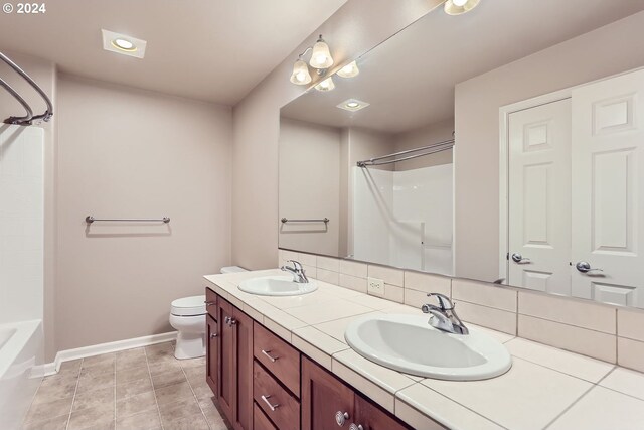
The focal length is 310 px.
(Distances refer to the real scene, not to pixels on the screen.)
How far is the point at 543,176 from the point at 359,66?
1.08m

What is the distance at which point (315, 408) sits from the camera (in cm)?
96

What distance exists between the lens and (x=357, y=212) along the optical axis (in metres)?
1.76

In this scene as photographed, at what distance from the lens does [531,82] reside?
98cm

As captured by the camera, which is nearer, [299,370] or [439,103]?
[299,370]

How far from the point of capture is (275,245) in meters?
2.46

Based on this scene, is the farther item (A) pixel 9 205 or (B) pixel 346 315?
(A) pixel 9 205

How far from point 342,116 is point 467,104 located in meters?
0.80

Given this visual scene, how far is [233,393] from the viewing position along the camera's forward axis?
1.58 metres

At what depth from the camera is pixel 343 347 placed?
0.91 meters

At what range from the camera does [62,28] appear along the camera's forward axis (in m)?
1.95

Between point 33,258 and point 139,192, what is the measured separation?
2.91ft

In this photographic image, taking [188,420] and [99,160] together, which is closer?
[188,420]

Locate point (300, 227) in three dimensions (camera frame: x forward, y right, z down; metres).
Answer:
(2.21, -0.15, 0.09)

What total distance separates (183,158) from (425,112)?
8.17ft

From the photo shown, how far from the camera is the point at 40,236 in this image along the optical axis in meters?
2.29

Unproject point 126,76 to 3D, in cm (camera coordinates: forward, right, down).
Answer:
(261, -163, -116)

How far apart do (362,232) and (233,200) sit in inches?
77.6

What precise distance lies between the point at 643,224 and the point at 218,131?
3239 mm

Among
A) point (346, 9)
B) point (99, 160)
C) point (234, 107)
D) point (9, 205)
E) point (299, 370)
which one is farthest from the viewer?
point (234, 107)

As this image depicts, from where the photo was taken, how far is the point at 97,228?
8.77ft

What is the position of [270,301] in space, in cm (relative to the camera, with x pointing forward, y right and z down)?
(144, -24, 40)

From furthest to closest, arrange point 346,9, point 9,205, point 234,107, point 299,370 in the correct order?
point 234,107, point 9,205, point 346,9, point 299,370
